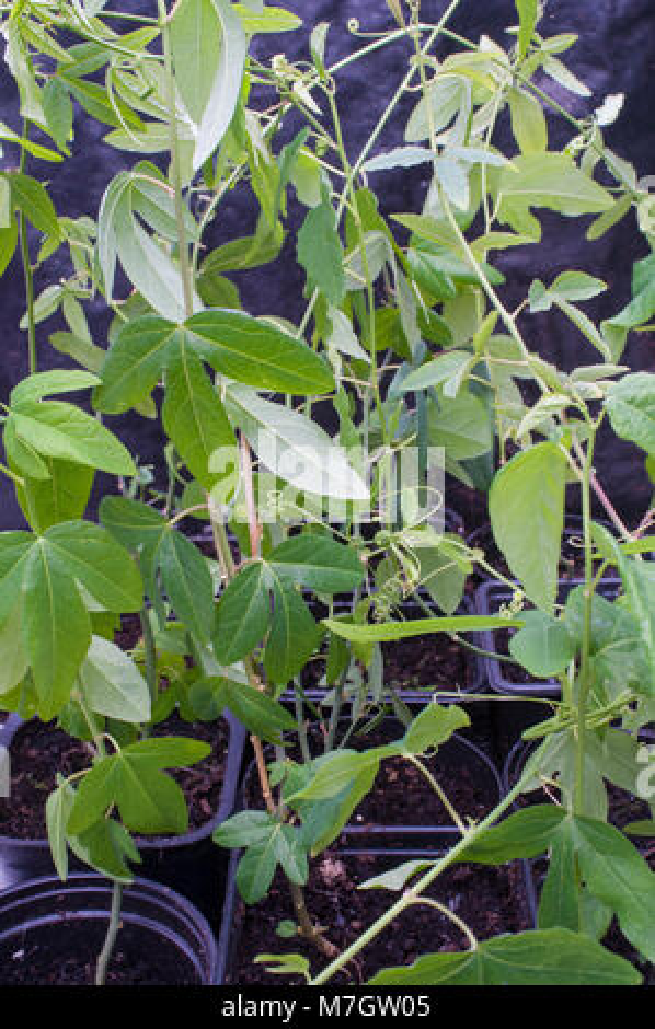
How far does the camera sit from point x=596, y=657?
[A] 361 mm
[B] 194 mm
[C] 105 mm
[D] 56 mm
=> A
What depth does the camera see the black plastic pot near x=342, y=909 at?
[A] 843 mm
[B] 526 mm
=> B
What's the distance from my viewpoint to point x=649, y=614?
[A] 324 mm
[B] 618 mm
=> A
